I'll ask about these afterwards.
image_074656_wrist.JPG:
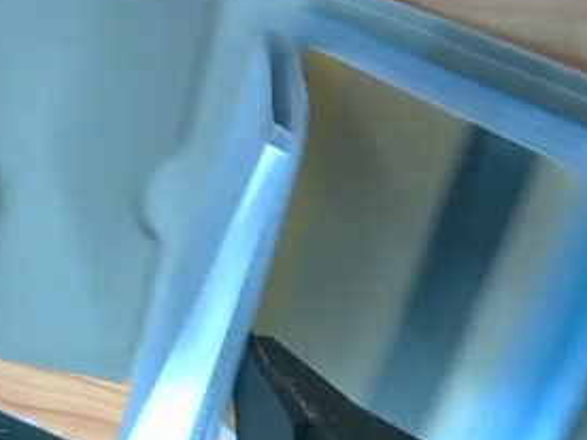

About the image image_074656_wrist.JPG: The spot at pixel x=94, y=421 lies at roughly 24.0 cm from the camera.
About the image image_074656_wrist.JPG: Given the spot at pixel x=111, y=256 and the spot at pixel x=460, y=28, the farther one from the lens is the spot at pixel x=111, y=256.
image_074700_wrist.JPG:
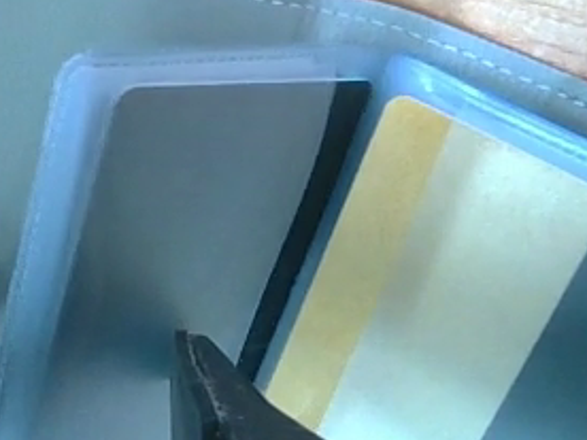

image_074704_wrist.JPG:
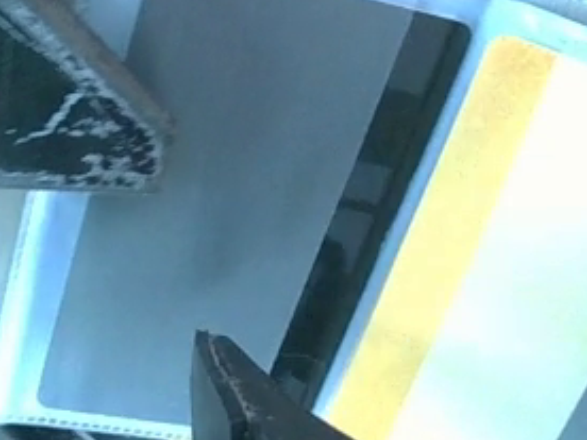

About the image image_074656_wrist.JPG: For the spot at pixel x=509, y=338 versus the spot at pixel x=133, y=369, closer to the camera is the spot at pixel x=509, y=338.
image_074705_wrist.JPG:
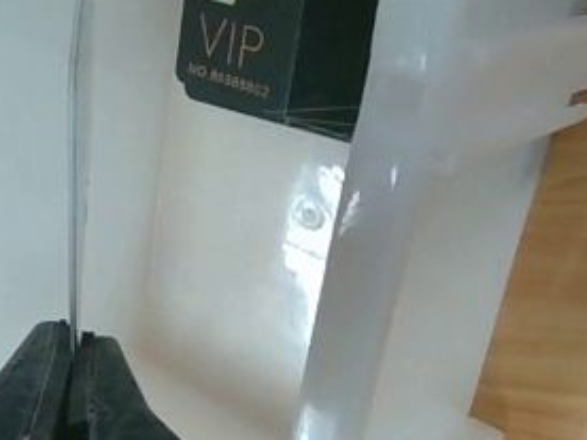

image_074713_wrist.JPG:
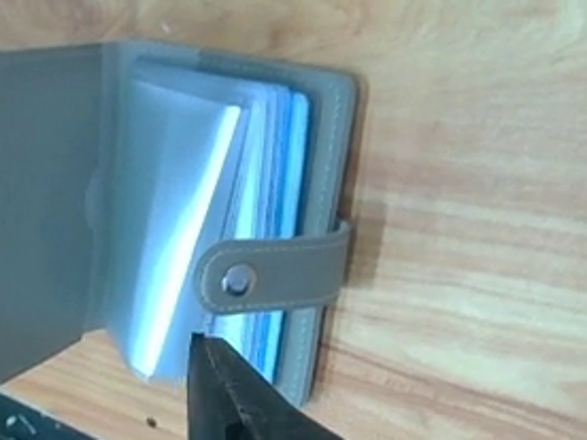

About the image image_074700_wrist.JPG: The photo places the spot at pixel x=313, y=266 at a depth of 16.8 cm.
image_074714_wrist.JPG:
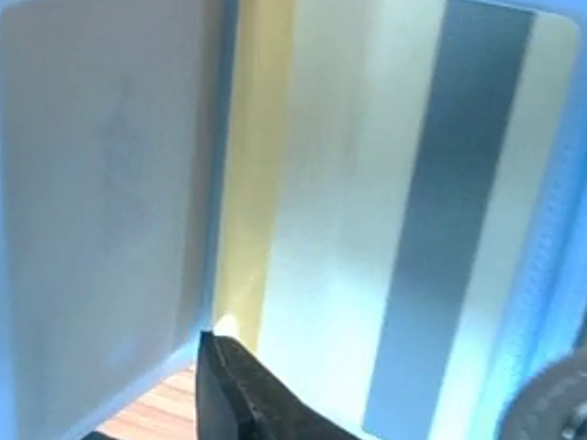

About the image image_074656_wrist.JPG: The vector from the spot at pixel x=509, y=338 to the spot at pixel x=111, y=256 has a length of 8.6 cm.
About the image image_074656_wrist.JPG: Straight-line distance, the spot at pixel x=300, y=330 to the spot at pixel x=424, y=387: 2.6 cm.
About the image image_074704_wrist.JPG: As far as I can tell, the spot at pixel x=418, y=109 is 15.5 cm from the camera.
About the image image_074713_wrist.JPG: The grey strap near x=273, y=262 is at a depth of 25.5 cm.
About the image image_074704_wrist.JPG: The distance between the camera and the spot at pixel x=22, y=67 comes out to 12.0 cm.
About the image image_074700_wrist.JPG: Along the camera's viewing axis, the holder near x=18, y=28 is 12.5 cm out.
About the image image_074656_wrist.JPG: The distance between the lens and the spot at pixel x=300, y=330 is 18.2 cm.
